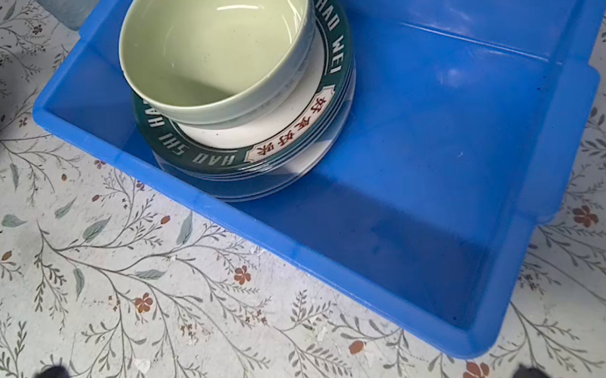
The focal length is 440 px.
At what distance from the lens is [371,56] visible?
39.2cm

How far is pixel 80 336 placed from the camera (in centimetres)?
38.3

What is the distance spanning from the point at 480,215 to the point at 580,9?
14.1 cm

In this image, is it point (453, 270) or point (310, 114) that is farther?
point (310, 114)

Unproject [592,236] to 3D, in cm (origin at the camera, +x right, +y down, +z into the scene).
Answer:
(19.5, 2.8, 30.9)

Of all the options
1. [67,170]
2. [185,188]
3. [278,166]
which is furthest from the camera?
[67,170]

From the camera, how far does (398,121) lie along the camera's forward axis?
36.4cm

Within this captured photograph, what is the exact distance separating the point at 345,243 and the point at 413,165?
0.256ft

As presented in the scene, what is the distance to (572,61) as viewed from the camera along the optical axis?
25.1 centimetres

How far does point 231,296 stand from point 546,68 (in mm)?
301

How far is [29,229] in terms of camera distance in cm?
43.4

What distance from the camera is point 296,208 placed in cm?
36.3

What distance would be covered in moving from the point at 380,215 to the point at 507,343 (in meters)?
0.113

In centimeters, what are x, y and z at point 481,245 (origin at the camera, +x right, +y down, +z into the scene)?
(12.3, 3.5, 31.8)

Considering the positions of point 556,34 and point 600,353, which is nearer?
point 600,353

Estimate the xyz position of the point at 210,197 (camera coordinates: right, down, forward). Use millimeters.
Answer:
(-58, 4, 279)

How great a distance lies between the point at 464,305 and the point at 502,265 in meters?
0.090

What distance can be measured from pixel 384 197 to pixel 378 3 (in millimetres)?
165

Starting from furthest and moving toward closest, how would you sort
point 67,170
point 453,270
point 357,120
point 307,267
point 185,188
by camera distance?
1. point 67,170
2. point 357,120
3. point 453,270
4. point 185,188
5. point 307,267

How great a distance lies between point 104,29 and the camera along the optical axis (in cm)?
36.7

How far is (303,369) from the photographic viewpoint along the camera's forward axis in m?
0.330

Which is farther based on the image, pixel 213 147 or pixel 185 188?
pixel 213 147

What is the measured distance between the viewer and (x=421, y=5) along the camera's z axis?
36.2 centimetres
